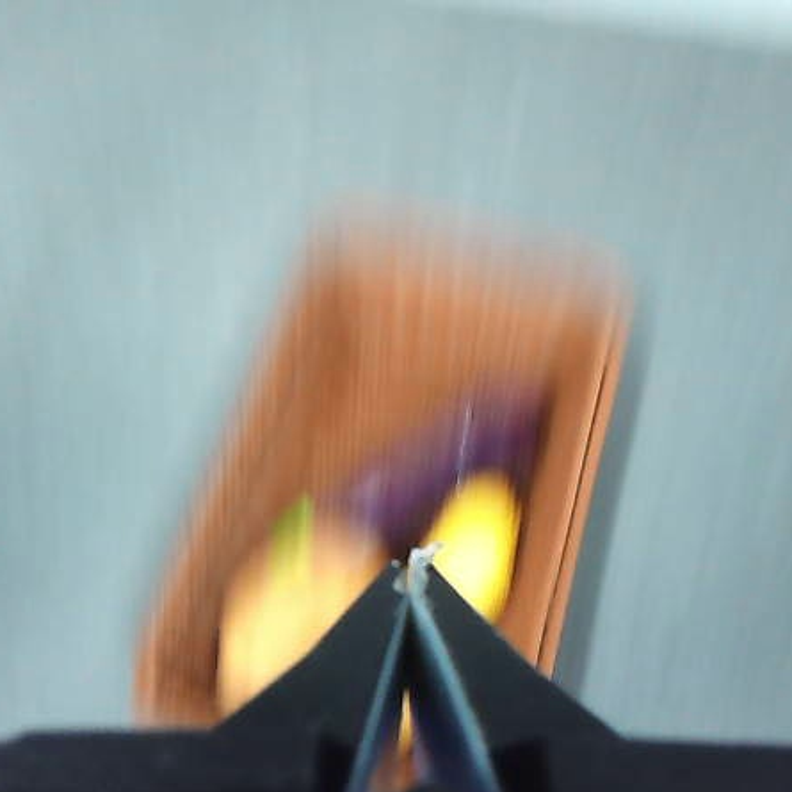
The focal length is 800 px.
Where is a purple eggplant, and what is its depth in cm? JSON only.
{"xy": [442, 467], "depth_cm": 43.8}
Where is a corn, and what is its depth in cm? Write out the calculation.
Pixel: (477, 536)
Edge pixels: (425, 535), (515, 550)
Size in pixels = sqrt((515 - 425)**2 + (550 - 535)**2) = 91 px
True size ~ 4.7 cm
Depth = focal length * true size / size in pixels = 800 * 4.7 / 91 = 41.3 cm
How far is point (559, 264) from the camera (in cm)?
55.1
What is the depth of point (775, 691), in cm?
42.2
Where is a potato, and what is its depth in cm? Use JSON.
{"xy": [278, 614], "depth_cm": 38.5}
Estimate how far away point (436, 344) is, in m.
0.52
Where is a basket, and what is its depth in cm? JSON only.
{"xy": [355, 340], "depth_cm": 52.1}
